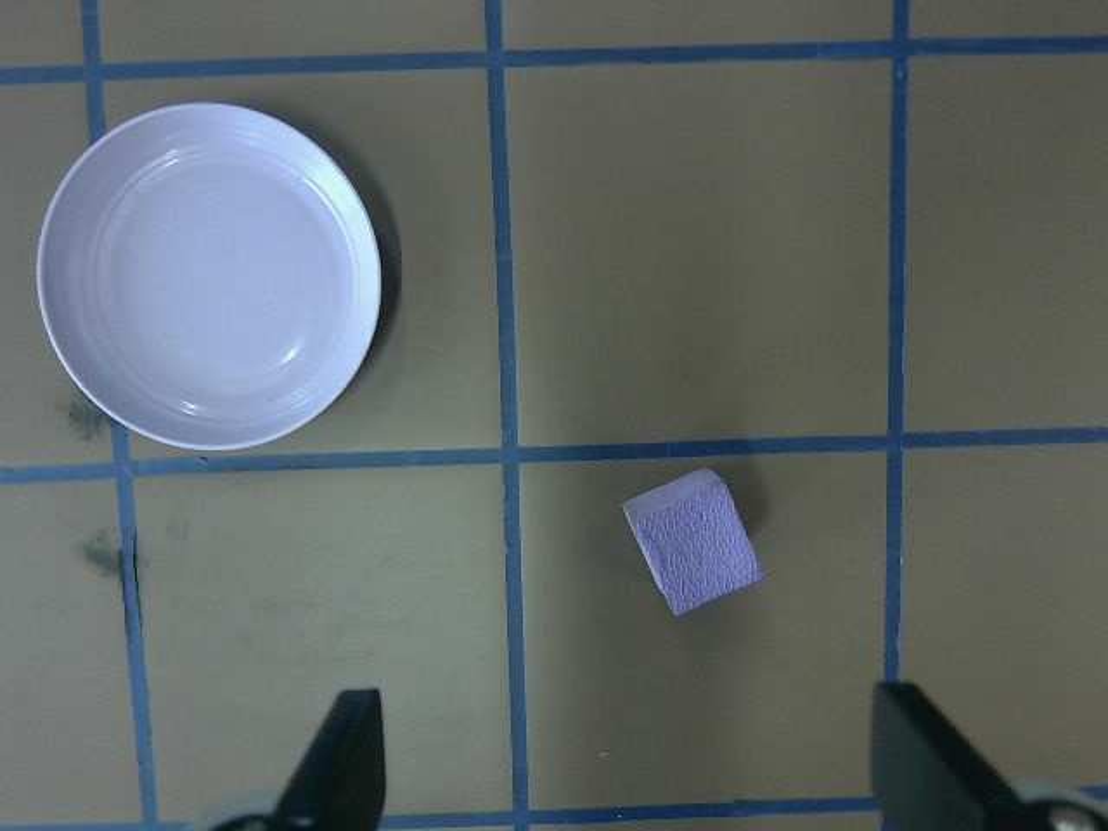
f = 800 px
<question>What's the distance to the light purple block at pixel (686, 523) from the camera position?</question>
<answer>~44.1 centimeters</answer>
<question>Any idea how wide the light purple block at pixel (686, 523) is?</question>
<answer>~5.5 centimeters</answer>
